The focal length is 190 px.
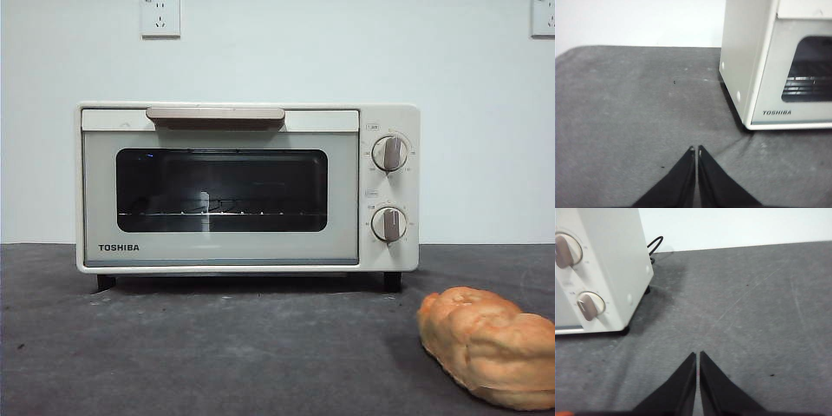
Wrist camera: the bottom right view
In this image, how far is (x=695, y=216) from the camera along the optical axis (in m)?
0.62

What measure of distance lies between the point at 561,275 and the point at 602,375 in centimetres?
14.0

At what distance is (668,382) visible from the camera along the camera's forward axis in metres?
0.08

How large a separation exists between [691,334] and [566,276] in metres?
0.19

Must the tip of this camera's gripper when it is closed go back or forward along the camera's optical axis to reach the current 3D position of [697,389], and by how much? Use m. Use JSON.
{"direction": "forward", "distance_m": 0.113}

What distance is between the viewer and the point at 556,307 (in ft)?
0.92

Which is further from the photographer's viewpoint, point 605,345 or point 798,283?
point 798,283

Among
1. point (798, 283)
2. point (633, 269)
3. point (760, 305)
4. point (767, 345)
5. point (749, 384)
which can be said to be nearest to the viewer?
point (749, 384)

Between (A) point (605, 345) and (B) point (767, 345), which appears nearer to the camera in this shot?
(B) point (767, 345)

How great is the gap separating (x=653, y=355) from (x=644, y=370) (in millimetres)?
27

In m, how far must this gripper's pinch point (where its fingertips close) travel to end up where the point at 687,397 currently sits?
0.04

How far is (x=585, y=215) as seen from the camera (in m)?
0.22

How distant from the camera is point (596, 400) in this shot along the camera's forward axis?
0.24 m

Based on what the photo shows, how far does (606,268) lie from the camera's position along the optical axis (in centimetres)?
25.6

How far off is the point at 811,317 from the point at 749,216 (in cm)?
41.9

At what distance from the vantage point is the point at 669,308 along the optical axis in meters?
0.39

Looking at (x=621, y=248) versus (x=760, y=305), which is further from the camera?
(x=760, y=305)

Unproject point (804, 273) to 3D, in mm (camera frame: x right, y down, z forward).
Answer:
(255, -90, 465)

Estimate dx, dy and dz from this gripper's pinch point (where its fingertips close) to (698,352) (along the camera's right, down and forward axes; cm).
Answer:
(0.1, 3.1, 16.2)

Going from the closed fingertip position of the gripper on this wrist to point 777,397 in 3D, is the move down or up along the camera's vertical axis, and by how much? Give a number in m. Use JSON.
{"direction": "down", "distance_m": 0.067}

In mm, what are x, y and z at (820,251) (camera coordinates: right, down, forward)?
(358, -172, 567)

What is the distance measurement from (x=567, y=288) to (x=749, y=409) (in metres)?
0.28

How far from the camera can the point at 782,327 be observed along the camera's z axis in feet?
1.03

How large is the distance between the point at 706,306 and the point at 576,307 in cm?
21.7

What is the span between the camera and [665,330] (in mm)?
334

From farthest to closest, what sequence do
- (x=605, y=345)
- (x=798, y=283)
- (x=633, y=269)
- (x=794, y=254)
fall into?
(x=794, y=254) → (x=798, y=283) → (x=633, y=269) → (x=605, y=345)

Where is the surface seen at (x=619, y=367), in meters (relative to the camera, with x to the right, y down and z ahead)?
(-0.109, 0.079, 0.275)
